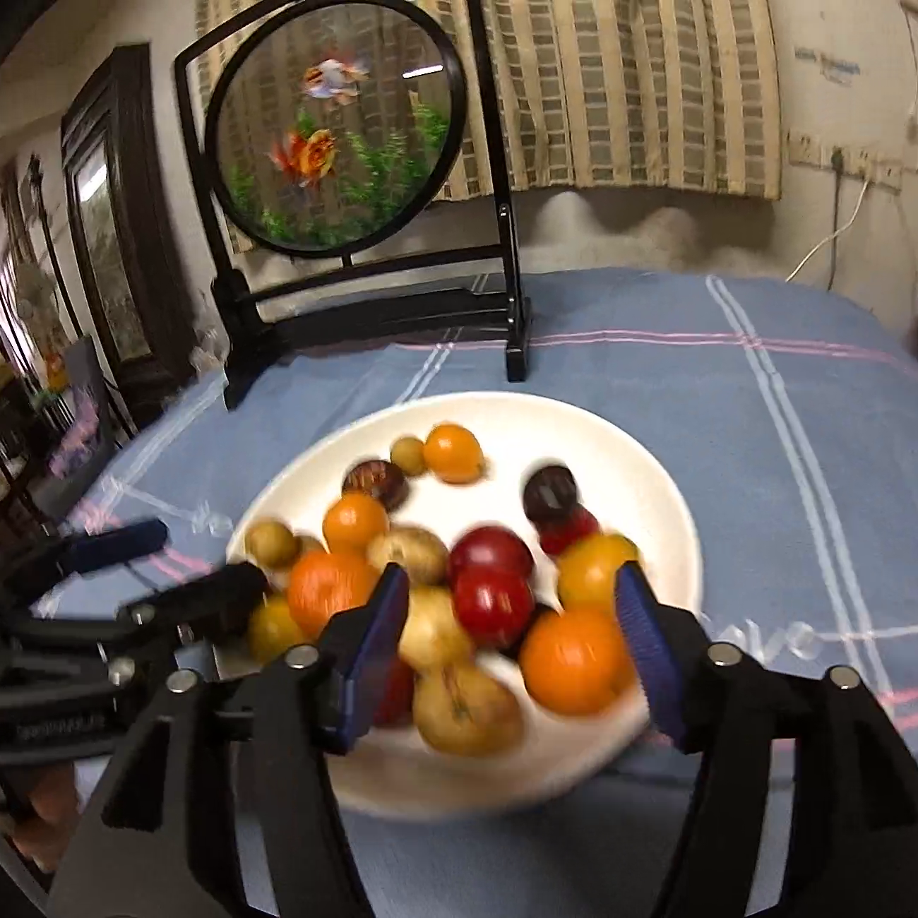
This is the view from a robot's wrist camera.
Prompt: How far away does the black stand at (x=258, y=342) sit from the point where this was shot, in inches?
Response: 18.1

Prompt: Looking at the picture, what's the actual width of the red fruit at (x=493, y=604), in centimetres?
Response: 3.0

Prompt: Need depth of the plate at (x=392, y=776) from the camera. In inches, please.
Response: 5.4

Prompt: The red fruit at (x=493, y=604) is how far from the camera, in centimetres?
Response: 15.3

